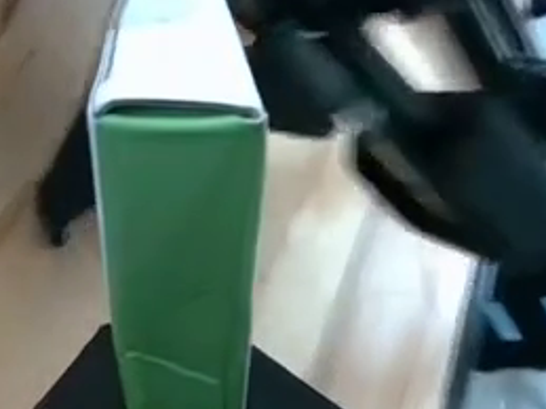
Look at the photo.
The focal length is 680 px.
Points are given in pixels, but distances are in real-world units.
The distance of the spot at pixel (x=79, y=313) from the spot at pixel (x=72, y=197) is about 3.2 cm.
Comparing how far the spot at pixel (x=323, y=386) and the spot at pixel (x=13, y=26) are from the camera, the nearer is the spot at pixel (x=13, y=26).
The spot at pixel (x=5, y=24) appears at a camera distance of 18.3 cm.
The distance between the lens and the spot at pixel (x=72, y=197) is 17.5 cm.
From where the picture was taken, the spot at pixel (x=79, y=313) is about 18.1 cm away.
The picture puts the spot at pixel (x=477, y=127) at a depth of 18.0 cm.
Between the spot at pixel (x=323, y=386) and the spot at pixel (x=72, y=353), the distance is 11.7 cm.
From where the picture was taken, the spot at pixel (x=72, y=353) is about 17.5 cm away.
